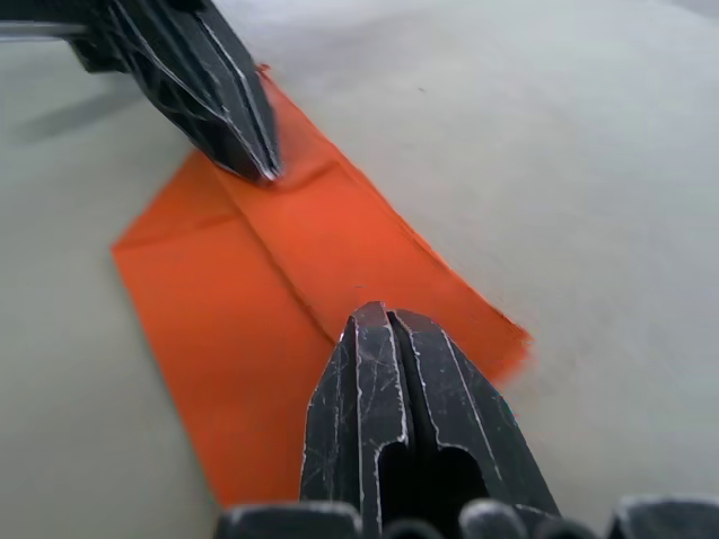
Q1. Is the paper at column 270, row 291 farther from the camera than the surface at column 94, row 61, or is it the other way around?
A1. surface at column 94, row 61

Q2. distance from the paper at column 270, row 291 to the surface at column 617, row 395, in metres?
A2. 0.085

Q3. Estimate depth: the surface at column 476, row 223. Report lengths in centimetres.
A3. 12.9

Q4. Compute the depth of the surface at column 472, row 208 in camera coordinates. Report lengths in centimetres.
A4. 13.3

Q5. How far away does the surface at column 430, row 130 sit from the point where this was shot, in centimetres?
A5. 15.3

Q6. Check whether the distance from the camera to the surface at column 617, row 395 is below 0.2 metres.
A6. yes

